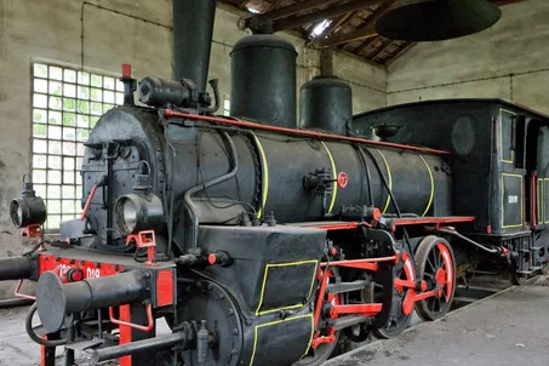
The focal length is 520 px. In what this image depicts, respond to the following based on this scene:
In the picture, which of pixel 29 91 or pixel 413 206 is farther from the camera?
pixel 29 91

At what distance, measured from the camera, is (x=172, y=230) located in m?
3.13

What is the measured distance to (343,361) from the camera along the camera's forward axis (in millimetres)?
3990

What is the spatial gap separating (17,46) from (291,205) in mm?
4680

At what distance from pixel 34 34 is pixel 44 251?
170 inches

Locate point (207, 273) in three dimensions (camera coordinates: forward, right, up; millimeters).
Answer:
(2999, -388, -525)

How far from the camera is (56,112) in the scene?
698 cm

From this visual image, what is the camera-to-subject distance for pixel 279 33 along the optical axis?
1097cm

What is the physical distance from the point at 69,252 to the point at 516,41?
38.5ft

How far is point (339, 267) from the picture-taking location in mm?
4351

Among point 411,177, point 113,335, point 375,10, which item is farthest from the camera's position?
point 375,10

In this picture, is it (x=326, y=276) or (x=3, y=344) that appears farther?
(x=3, y=344)

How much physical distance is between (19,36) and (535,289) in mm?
7762

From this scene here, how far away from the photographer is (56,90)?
6993mm

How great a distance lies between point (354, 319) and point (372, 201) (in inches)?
45.0

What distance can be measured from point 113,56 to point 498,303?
6.23 metres

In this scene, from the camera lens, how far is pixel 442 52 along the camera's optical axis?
43.4ft

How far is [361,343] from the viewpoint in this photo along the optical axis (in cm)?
543

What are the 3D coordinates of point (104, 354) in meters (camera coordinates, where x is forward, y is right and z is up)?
(2.39, -0.79, -0.80)

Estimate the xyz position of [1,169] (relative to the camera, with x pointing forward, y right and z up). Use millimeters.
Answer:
(6378, -3384, 173)

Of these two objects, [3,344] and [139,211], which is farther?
[3,344]

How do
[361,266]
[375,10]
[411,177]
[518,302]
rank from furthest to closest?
[375,10], [518,302], [411,177], [361,266]

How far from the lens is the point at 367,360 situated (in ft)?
13.2
